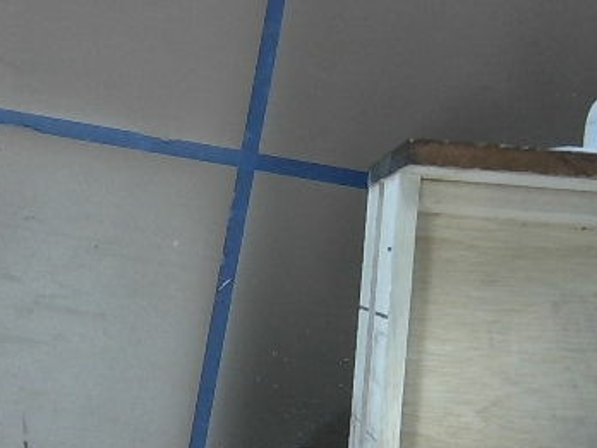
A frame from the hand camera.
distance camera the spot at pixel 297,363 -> 47.3cm
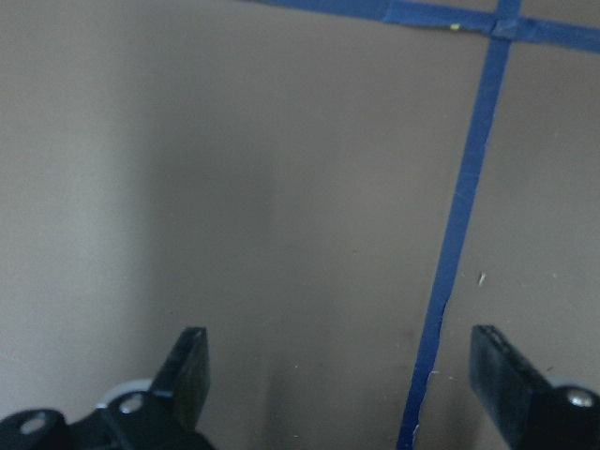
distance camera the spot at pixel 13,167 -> 20.0cm
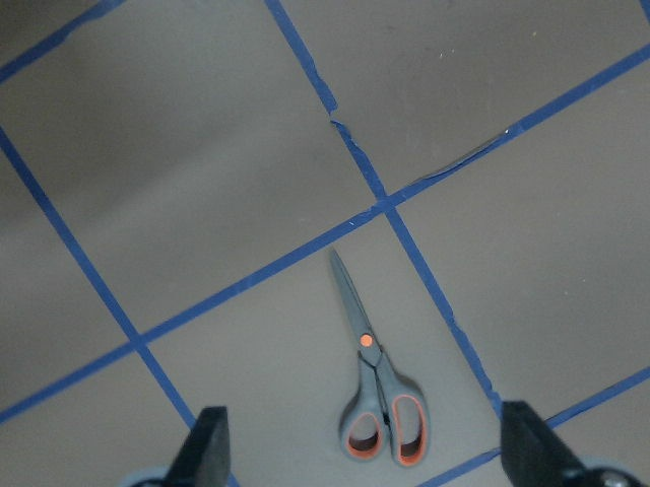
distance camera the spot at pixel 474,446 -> 41.1cm
